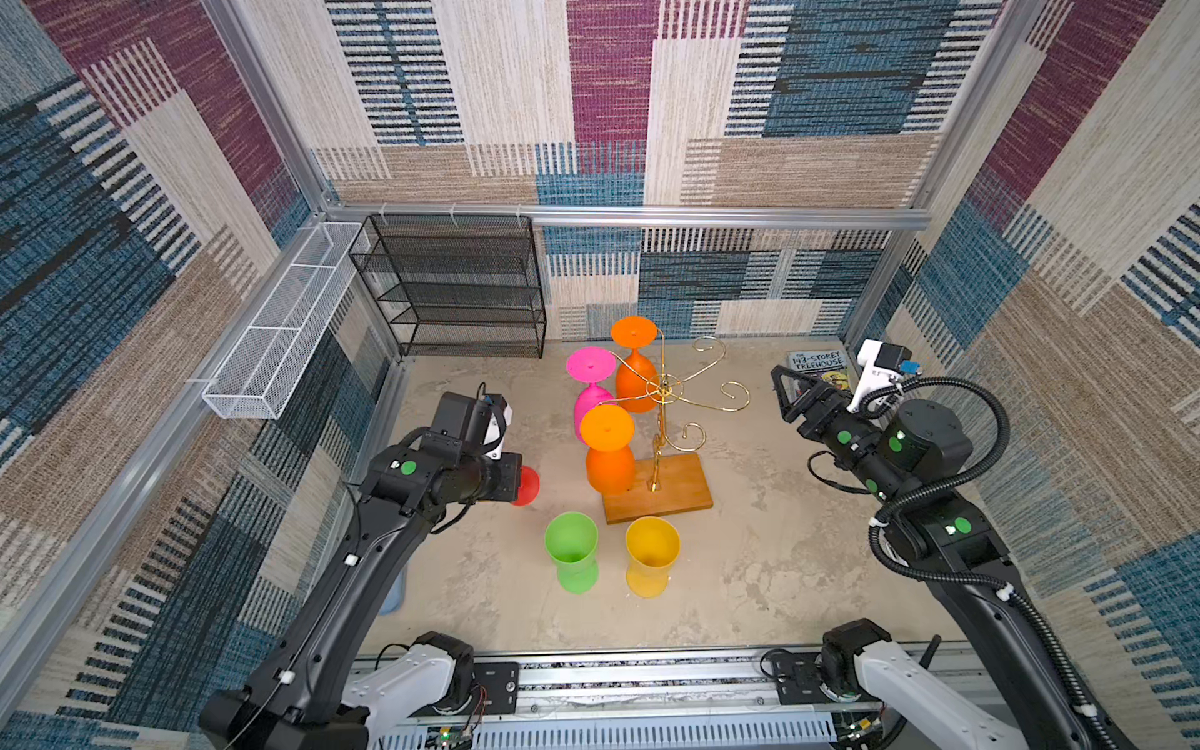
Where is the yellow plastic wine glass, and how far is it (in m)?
(653, 543), 0.792 m
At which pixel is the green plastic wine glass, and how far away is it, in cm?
(572, 538), 79.3 cm
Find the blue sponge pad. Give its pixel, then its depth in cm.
(392, 604), 80.9 cm
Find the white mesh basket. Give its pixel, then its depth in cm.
(259, 374), 72.0 cm
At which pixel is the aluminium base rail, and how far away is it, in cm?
(562, 702), 73.9 cm
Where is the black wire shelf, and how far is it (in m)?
(448, 286), 1.125 m
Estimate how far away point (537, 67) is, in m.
0.77
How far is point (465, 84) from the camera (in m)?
0.79
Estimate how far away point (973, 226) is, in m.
0.85
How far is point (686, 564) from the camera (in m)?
0.88
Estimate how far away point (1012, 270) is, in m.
0.77
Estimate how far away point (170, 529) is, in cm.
61.9
